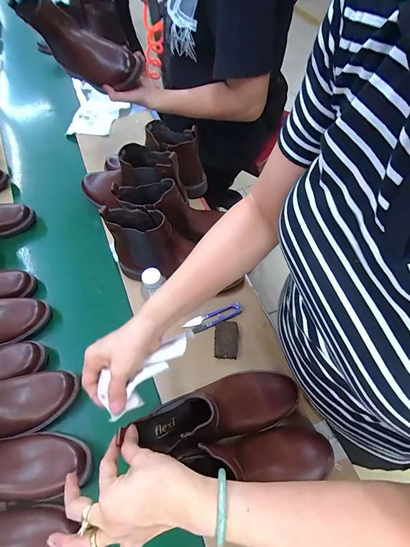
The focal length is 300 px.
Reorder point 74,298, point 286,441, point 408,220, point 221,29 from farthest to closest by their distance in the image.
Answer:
point 74,298
point 221,29
point 286,441
point 408,220

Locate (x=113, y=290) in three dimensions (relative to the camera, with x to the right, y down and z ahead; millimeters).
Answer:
(-228, 43, 744)

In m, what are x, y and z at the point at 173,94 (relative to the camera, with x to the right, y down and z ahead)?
(-0.071, -0.402, 0.676)

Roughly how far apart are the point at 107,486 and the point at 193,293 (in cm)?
21.7

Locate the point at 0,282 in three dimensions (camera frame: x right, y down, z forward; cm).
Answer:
(-44.4, 1.9, 65.3)

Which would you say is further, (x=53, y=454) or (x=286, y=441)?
(x=53, y=454)

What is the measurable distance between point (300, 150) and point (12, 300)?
62.6cm

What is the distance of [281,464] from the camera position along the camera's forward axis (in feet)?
1.393

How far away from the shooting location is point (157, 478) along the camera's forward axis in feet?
0.933

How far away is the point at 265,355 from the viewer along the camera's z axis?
1.900ft

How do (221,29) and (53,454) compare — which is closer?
(53,454)

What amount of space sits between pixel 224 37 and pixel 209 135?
8.40 inches

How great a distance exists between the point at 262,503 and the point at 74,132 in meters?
1.031

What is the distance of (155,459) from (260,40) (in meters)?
0.761

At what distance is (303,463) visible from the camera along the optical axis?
0.439 m

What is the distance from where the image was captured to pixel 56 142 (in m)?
0.906

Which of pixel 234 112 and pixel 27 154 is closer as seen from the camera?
pixel 234 112

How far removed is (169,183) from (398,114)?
451mm

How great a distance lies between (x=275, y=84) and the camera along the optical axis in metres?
0.801

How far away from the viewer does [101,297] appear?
736mm

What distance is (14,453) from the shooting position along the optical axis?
48.9 cm

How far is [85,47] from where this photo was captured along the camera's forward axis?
25.42 inches

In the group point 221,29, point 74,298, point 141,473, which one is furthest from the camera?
point 74,298
